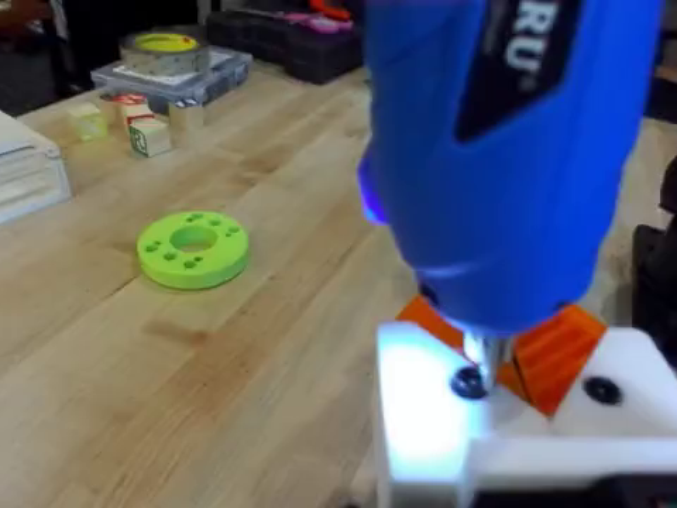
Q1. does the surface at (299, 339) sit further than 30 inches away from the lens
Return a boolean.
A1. false

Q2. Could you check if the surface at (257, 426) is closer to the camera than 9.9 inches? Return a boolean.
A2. false

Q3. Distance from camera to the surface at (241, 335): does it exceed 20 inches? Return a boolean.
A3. false

